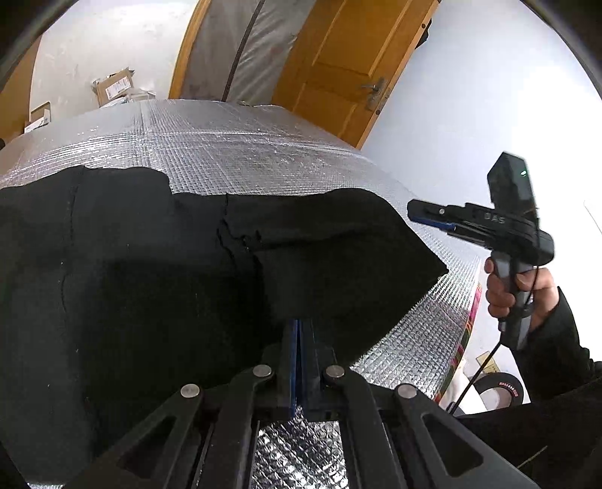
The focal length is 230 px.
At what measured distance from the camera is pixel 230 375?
9.2 cm

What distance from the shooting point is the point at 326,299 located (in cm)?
14.8

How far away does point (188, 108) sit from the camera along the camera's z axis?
0.378 m

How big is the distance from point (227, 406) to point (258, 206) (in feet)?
0.505

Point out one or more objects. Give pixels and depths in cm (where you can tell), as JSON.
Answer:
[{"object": "wooden door", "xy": [350, 64]}, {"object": "tape roll", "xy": [497, 391]}, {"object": "black garment", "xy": [132, 271], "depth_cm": 9.4}]

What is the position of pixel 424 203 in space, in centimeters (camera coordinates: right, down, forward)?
(14.1, -6.8, 22.6)

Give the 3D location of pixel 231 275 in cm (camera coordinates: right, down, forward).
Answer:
(-3.7, 0.6, 12.5)

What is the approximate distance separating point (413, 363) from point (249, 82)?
1884 millimetres

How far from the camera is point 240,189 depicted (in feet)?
0.719

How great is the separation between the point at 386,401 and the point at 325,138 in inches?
22.10

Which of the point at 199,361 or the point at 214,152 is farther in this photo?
the point at 214,152

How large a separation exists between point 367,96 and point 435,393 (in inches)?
45.47

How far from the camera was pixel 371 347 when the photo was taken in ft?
0.480

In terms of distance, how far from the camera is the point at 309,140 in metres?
0.435

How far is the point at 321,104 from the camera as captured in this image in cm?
108.8

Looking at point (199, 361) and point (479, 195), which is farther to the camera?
point (479, 195)

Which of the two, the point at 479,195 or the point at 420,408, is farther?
the point at 479,195

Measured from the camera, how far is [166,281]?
0.334 feet
